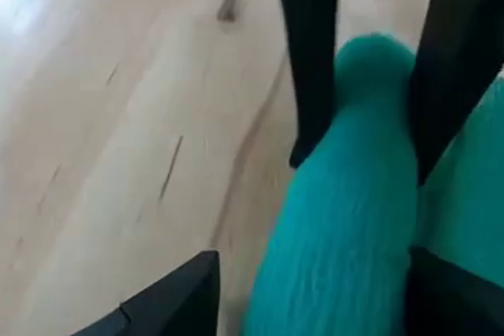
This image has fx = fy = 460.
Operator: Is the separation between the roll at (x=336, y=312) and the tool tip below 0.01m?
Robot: Nope
